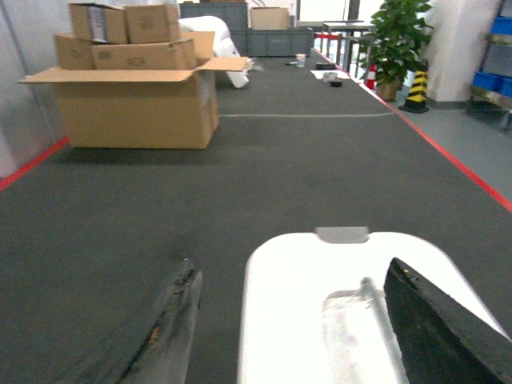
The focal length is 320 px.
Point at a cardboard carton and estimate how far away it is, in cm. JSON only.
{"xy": [152, 23], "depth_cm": 92.5}
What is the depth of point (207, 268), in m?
0.590
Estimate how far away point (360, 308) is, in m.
0.309
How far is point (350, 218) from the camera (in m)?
0.727
